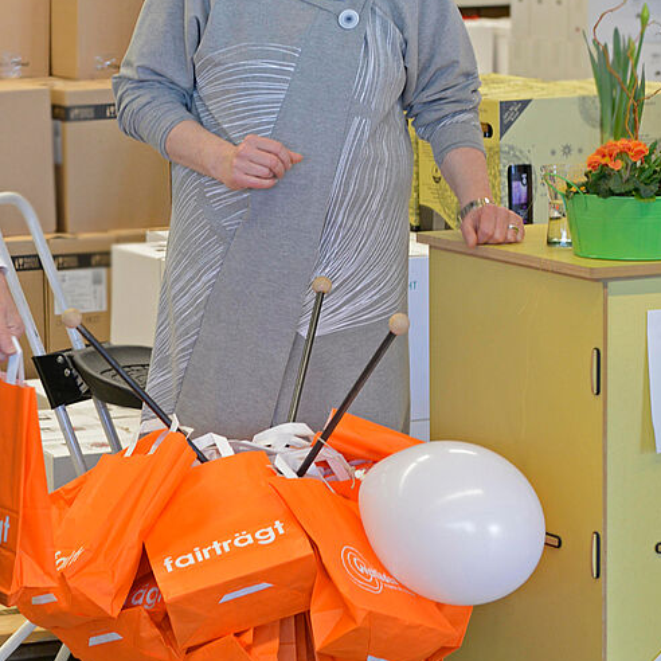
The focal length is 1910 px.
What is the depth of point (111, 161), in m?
4.625
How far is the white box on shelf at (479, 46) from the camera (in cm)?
668.0
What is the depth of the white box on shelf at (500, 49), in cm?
672.3
